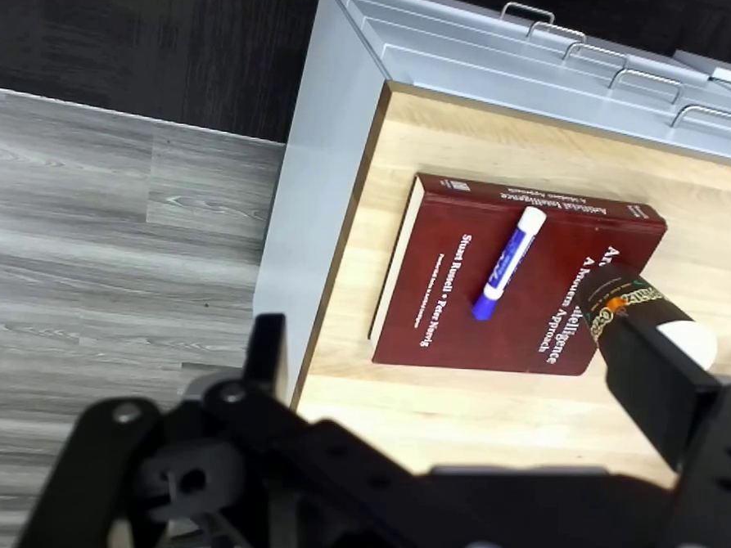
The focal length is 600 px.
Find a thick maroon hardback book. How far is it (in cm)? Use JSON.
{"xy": [532, 339], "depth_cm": 62.1}
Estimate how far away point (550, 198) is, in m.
0.548
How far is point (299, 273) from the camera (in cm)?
80.8
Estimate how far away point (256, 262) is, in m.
1.601
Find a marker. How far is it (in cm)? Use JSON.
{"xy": [532, 218], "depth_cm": 51.7}
